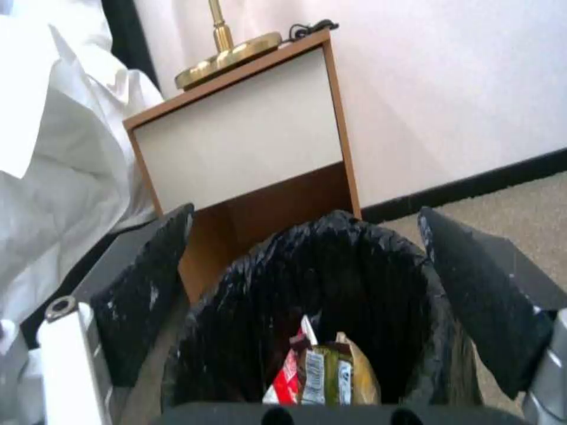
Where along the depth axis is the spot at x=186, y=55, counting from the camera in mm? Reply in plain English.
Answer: Somewhere near 783 millimeters.
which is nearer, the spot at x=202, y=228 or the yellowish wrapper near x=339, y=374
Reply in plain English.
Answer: That's the yellowish wrapper near x=339, y=374.
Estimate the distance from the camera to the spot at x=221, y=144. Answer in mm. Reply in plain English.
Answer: 509 millimeters.
